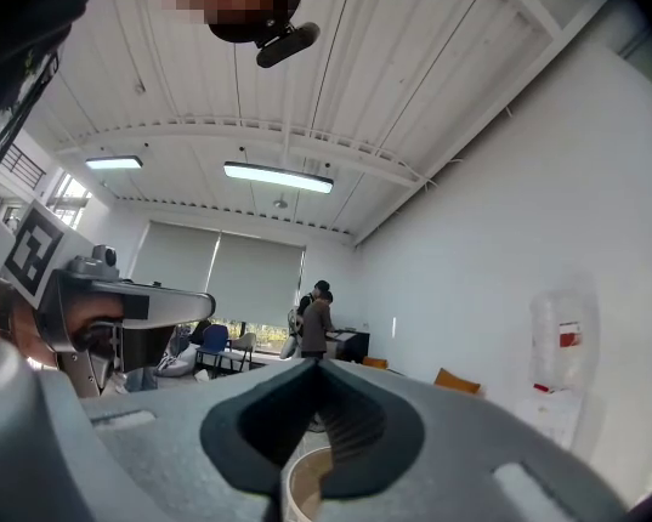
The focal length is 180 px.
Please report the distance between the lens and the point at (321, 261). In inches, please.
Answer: 147.6
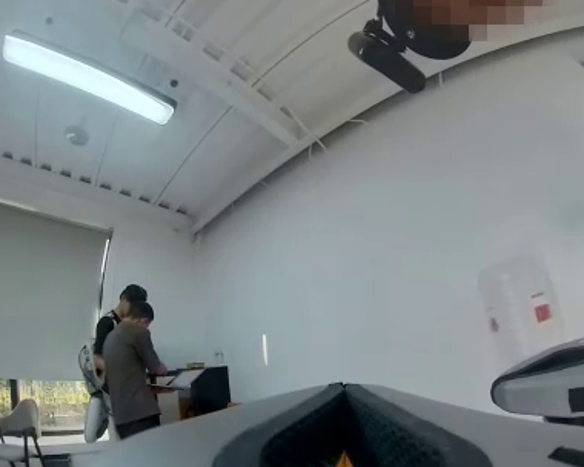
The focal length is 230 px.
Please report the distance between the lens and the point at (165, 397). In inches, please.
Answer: 69.2
